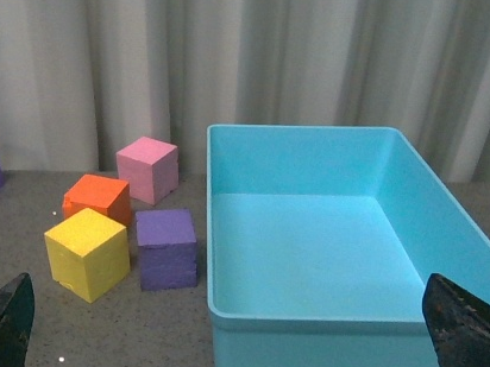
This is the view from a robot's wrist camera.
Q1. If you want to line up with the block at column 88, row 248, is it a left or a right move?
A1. left

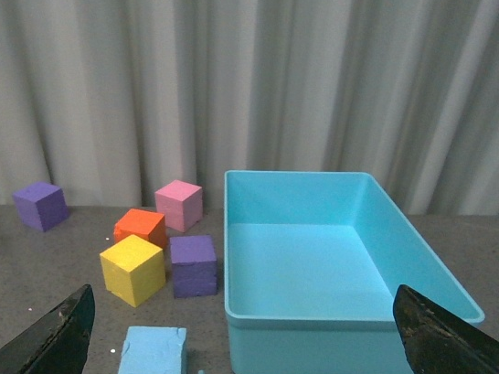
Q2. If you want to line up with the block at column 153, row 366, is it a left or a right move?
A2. left

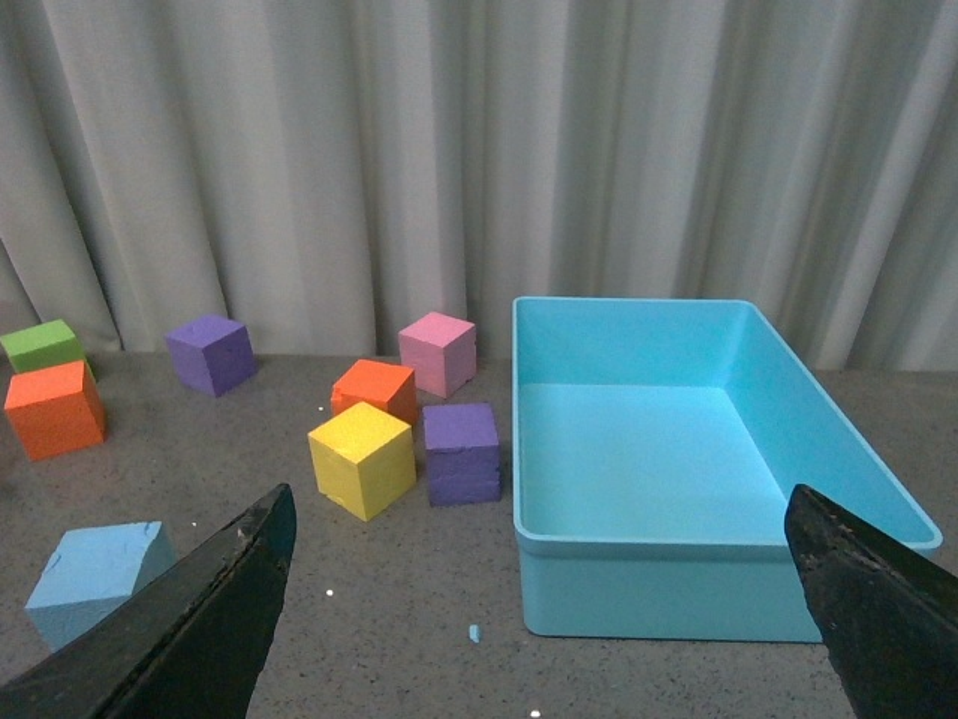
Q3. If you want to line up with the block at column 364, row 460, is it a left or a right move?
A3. left

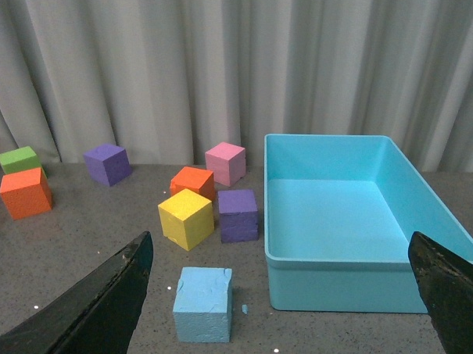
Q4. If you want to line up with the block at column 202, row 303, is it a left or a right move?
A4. left

